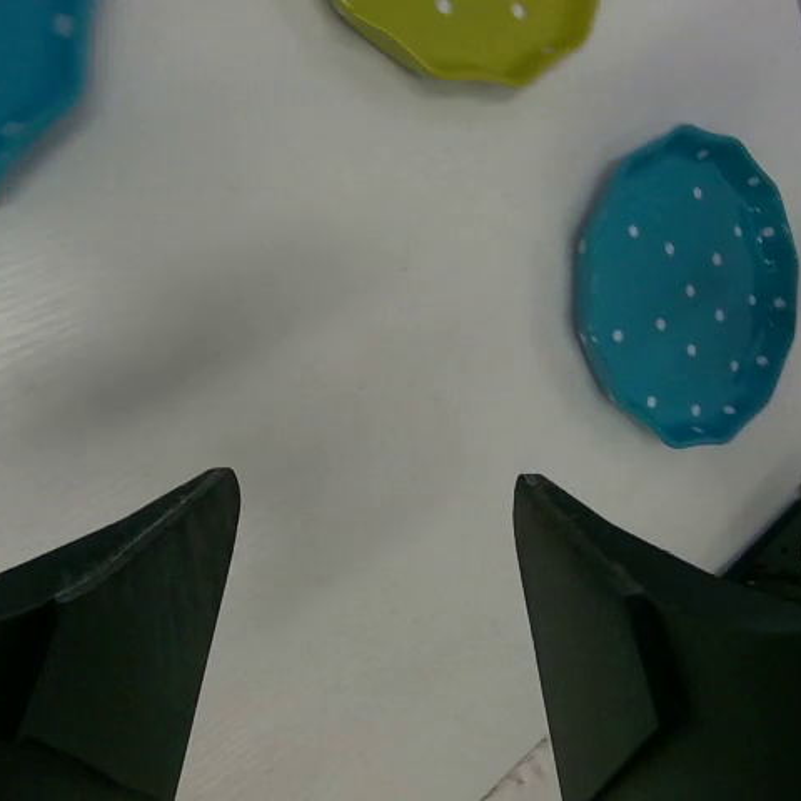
Counting only the direction the gripper points, the yellow plate at (x=461, y=40) is ahead of the jaw tips by 27 centimetres.
Relative to the end effector, the light blue plate at (x=686, y=254) falls on the right.
Along the gripper's pointing direction, the light blue plate at (x=686, y=254) lies ahead of the fingertips by 27 centimetres.
The lateral correction needed for the yellow plate at (x=461, y=40) is to the right.
